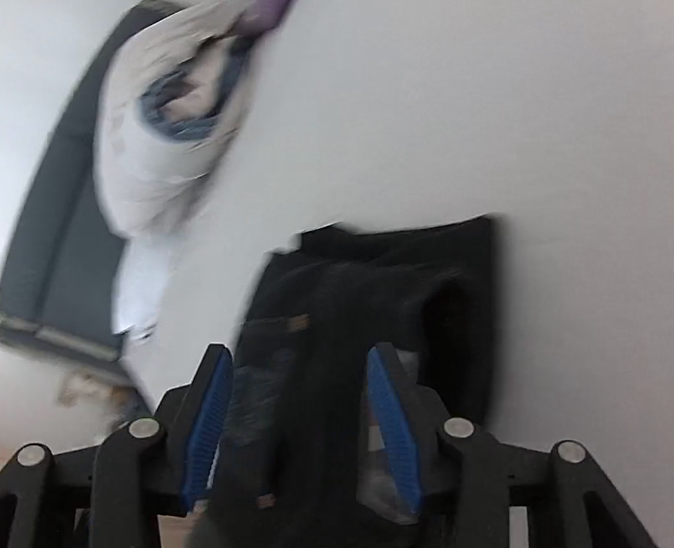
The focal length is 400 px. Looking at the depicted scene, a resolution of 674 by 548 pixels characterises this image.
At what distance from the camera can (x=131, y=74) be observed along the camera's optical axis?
90.0cm

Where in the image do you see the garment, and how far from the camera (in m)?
[166,110], 0.791 m

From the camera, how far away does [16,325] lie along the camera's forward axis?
121.9 cm

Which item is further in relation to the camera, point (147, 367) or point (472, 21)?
point (147, 367)

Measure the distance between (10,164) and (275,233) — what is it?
5.720 ft

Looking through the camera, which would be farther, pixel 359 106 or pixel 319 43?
pixel 319 43

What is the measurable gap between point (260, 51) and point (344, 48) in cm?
68.8

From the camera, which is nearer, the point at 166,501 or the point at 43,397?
the point at 166,501

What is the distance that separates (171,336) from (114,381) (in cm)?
88.7

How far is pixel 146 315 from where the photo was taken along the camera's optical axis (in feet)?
3.816

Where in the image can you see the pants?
(374,292)

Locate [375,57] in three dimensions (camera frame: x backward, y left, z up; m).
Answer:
(-0.349, -0.042, 0.211)

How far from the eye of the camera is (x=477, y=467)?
0.066 m

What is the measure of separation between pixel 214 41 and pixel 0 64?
4.654 ft

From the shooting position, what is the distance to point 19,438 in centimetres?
125.8

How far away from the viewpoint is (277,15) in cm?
88.4

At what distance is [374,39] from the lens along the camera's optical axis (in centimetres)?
36.3

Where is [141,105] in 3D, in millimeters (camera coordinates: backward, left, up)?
(-760, 438, 381)

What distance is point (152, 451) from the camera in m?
0.069
